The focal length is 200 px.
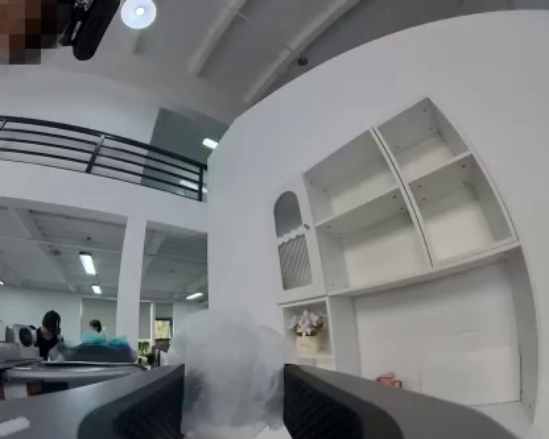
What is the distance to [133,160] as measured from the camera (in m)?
2.438

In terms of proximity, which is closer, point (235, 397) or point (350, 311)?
point (235, 397)

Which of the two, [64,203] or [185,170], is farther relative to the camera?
[185,170]

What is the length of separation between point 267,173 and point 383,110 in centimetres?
100.8

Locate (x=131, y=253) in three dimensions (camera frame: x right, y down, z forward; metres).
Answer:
(-1.427, 0.295, 1.661)

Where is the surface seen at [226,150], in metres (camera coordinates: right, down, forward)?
(-0.626, -0.946, 2.657)

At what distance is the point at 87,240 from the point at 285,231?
10.915ft

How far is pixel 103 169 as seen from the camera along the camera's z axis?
2058 mm

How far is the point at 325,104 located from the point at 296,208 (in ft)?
3.139

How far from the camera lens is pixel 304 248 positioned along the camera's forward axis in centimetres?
93.9

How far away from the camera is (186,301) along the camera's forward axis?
6026 millimetres

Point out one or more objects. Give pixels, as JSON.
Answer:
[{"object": "shelf", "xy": [411, 273]}]

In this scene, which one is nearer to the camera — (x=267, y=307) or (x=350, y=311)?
(x=350, y=311)

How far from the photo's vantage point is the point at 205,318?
9.9 centimetres

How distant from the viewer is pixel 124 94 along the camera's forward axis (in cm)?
280.4

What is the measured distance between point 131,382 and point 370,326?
1.023 metres

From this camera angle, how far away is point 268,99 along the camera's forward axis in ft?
7.109

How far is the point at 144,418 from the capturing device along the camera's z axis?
41 mm
